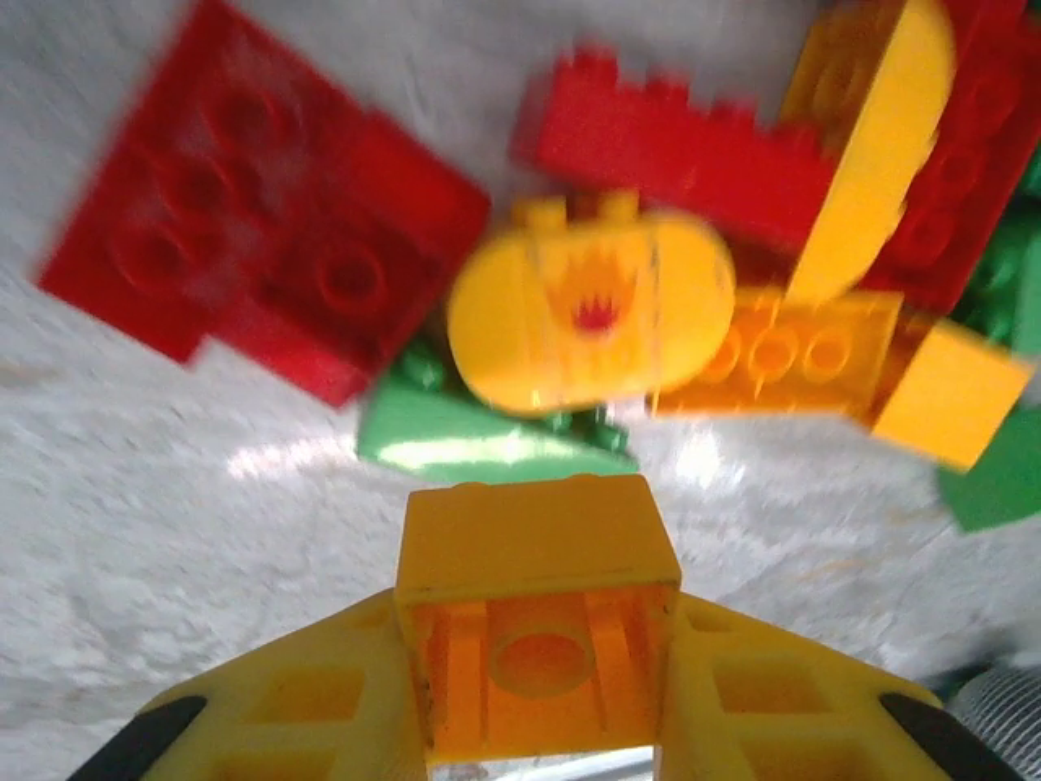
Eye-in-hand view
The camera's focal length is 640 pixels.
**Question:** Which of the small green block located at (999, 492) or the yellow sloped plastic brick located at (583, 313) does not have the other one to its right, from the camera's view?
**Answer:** the small green block

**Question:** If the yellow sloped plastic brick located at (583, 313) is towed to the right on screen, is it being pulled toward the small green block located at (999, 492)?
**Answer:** yes

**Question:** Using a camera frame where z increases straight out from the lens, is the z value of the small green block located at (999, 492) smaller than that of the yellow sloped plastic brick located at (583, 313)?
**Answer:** no

